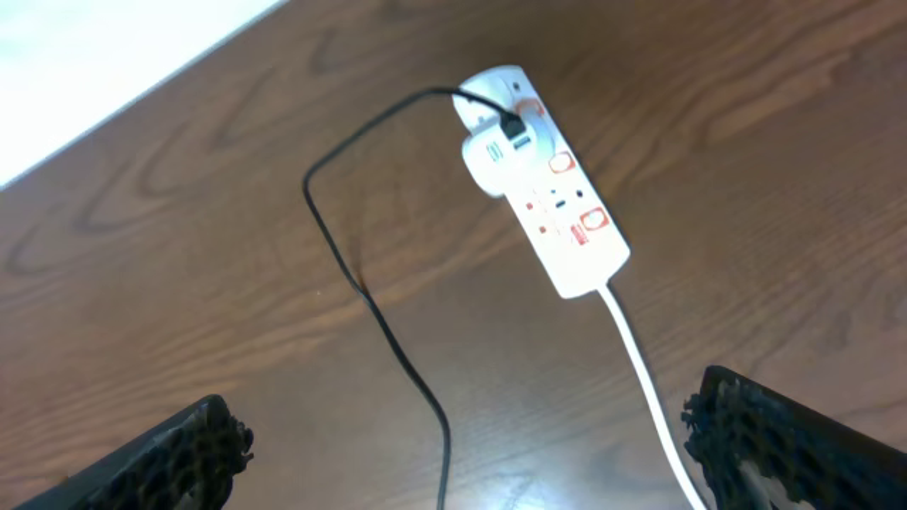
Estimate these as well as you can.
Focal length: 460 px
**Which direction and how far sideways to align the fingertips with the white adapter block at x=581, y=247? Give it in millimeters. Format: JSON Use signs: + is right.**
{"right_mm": 103}

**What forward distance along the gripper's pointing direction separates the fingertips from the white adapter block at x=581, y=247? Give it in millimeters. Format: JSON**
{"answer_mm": 261}

